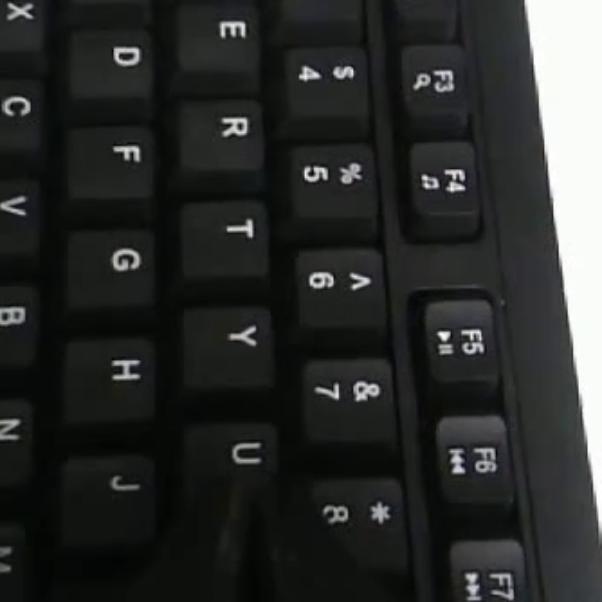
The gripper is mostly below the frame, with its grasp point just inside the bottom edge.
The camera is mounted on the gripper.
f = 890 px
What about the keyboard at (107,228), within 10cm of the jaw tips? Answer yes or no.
Yes
